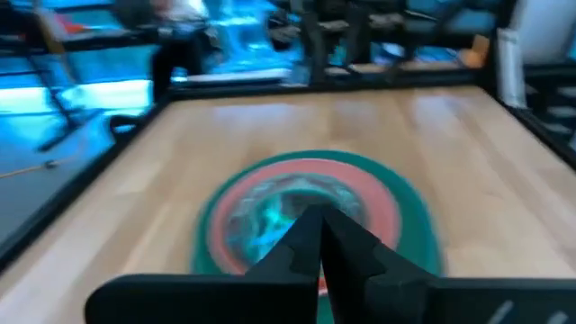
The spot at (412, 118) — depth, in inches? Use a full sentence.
The spot at (412, 118) is at a depth of 21.7 inches.
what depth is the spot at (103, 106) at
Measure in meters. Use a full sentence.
Along the camera's viewing axis, the spot at (103, 106) is 3.080 meters out.
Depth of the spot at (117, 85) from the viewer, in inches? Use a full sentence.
From where the picture was taken, the spot at (117, 85) is about 132.2 inches away.
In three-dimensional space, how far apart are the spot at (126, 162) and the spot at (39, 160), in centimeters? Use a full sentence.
The segment joining the spot at (126, 162) and the spot at (39, 160) has a length of 253.1 centimeters.
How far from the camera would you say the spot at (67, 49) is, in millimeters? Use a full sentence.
From the lens, the spot at (67, 49) is about 2020 millimeters away.
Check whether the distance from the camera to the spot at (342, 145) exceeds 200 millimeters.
Yes.
